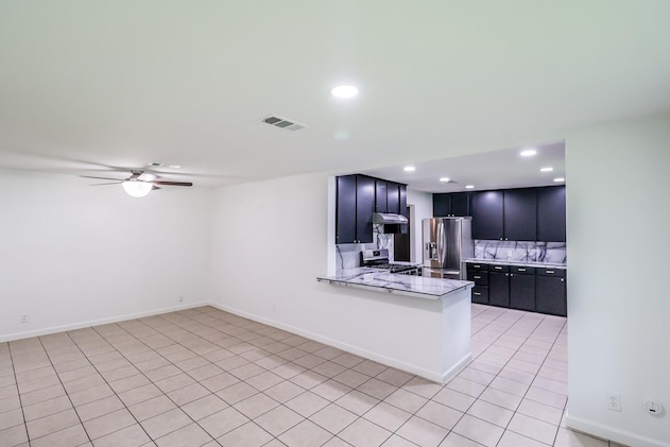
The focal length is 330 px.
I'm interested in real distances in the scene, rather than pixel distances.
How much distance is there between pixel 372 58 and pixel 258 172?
3.47 meters

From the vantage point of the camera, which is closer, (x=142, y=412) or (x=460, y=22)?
(x=460, y=22)

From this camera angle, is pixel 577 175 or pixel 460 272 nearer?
pixel 577 175

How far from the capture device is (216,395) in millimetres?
3230

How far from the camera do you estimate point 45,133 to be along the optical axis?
2.79 meters

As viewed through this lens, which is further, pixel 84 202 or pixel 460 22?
pixel 84 202

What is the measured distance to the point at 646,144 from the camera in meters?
2.37

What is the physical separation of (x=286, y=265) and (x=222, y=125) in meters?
3.00

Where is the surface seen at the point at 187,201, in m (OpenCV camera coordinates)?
(-2.99, -0.45, 6.64)

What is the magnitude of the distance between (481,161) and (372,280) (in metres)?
2.00

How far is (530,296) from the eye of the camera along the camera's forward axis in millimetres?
6187

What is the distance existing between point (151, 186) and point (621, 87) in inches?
178

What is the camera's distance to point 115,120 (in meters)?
2.48

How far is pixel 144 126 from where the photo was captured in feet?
8.65

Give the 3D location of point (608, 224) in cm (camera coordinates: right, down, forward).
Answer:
(208, 1, 250)

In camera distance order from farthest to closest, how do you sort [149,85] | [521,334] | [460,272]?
[460,272] > [521,334] > [149,85]

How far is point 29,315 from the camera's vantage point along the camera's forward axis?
4.88 meters

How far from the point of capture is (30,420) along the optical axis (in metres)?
2.80

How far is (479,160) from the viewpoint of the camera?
390 cm

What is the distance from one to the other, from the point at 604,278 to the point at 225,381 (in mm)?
3613

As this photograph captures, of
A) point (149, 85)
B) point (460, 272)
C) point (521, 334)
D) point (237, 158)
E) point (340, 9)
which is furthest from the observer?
point (460, 272)

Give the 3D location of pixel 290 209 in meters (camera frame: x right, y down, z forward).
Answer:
(-0.71, -0.22, 5.18)

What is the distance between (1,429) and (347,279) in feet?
11.4
